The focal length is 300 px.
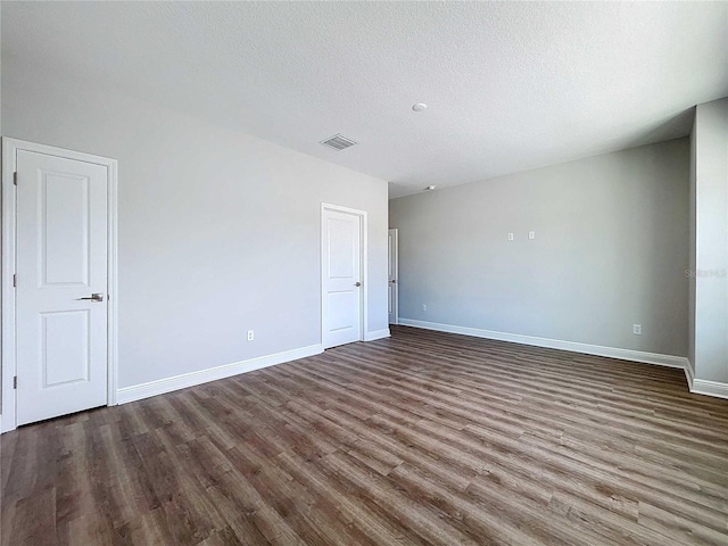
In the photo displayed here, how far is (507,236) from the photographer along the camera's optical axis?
5.10 m

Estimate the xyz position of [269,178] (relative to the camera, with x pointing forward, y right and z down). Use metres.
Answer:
(3.75, -1.20, -1.20)

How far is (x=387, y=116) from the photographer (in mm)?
3092

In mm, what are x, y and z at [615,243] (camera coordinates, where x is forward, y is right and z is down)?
(4121, 3486, -401)

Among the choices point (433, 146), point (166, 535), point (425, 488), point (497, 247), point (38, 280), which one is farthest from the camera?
point (497, 247)

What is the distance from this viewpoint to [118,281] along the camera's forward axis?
270 cm

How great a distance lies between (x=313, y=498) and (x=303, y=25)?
9.29 ft

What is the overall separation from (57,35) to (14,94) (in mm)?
671

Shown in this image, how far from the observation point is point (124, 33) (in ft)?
6.57

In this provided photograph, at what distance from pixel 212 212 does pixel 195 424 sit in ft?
6.93

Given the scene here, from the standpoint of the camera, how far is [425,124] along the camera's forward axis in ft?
10.7

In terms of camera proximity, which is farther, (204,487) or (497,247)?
(497,247)

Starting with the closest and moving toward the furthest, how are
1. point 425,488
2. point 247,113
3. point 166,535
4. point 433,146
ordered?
point 166,535
point 425,488
point 247,113
point 433,146

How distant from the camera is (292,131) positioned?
3412 millimetres

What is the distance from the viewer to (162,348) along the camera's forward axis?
294cm

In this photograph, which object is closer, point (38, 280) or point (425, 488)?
point (425, 488)

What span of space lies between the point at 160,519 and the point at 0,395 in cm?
192

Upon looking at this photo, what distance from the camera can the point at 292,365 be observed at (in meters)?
3.82

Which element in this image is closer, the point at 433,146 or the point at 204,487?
the point at 204,487

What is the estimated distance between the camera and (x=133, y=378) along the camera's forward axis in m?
2.77

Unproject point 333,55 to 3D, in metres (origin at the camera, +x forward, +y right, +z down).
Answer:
(2.21, -0.22, -1.61)

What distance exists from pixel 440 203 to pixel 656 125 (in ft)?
10.4

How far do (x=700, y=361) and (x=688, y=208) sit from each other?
187 cm
